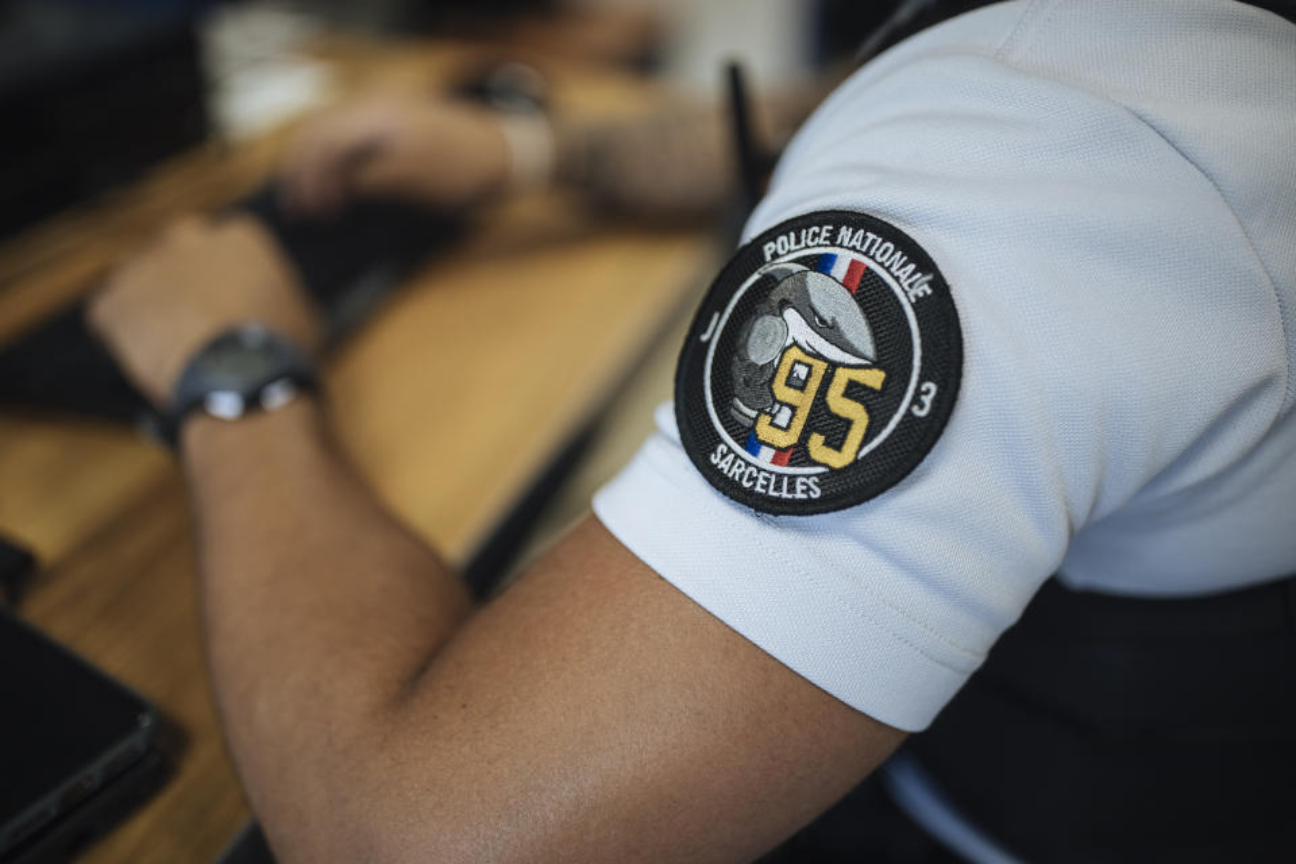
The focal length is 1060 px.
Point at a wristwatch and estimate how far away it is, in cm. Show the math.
Location: (238, 378)
Opposite edges: (162, 415), (301, 353)
Size in the image = √((301 − 162)² + (415 − 353)²) = 152 px
Real size ≈ 6.2 cm
Distance = focal length × real size / size in the image = 1060 × 6.2 / 152 = 43.2 cm
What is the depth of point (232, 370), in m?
0.430
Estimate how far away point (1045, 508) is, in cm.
28.4
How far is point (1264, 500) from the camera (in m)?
0.301
